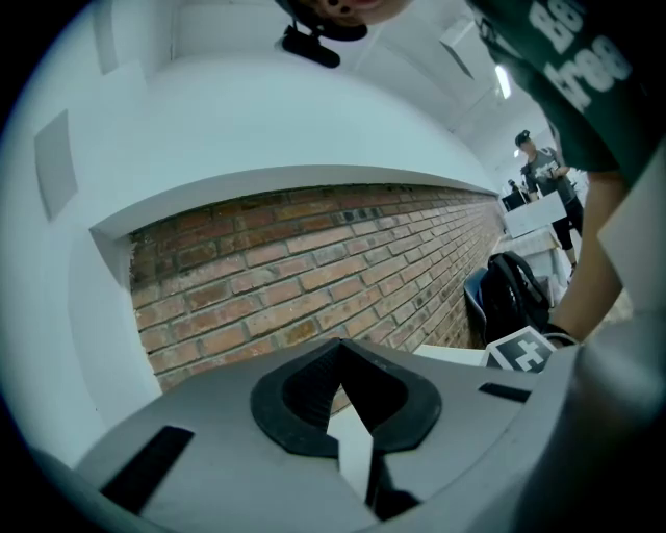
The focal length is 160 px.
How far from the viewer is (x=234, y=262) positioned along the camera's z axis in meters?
0.369

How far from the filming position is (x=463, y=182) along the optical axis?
96.2 cm

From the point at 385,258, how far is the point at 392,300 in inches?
5.98

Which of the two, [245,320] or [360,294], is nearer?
[245,320]

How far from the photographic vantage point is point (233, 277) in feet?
1.176

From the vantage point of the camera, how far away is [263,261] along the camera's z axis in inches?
15.68

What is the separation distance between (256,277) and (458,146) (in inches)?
109.63

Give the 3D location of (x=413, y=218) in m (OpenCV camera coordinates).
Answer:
(0.390, -0.232, 0.704)

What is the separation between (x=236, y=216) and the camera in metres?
0.402

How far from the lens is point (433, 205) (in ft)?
2.730

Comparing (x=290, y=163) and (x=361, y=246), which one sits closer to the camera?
(x=290, y=163)

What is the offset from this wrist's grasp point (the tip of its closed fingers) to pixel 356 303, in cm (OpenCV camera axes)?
(6.0, 6.2, 35.3)

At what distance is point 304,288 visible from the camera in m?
0.419

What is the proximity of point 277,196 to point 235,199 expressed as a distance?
0.130 metres

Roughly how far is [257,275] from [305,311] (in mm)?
157

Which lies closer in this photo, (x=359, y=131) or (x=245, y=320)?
(x=245, y=320)

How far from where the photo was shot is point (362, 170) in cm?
48.2

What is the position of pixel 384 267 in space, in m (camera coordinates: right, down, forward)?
(0.180, 0.006, 0.544)

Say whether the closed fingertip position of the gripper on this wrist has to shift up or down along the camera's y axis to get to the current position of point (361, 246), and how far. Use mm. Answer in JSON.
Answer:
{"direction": "up", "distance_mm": 119}

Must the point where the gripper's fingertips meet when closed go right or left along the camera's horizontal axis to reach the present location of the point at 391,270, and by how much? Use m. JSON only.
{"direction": "right", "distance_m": 0.203}

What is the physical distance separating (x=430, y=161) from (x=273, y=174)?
89.2 cm

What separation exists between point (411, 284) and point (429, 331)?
0.207 m

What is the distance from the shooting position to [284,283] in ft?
1.322

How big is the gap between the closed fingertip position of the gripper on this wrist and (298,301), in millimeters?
312

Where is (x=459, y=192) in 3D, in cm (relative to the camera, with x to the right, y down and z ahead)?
(117.5, -68.8, 116.1)
